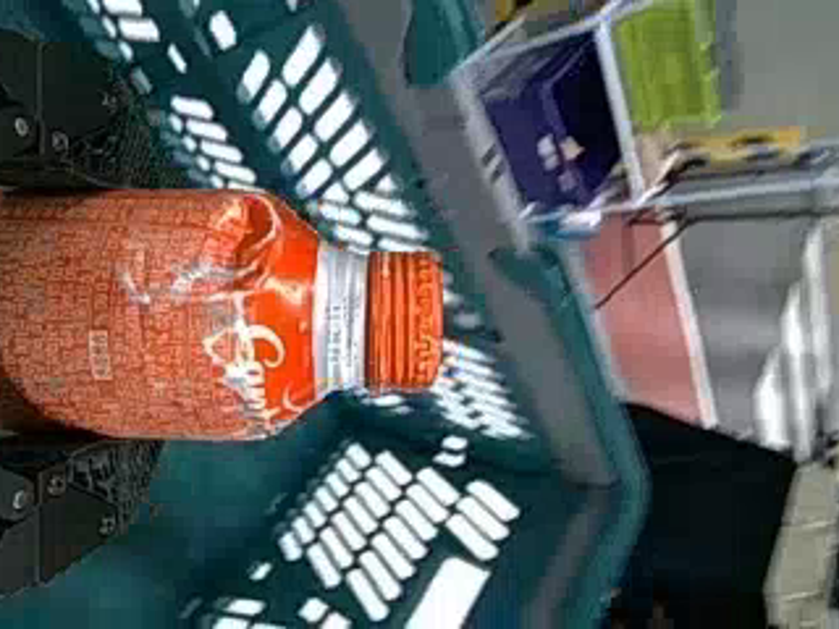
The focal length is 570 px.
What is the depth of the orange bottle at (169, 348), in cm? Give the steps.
True size ≈ 5.9 cm
Edges: (169, 192), (169, 436)
Size in the image = 436 − 192 = 244 px
Distance = focal length × true size / size in the image = 570 × 5.9 / 244 = 13.8 cm
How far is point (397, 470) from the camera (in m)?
0.41
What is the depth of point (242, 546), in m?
0.42
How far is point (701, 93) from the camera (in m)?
1.41
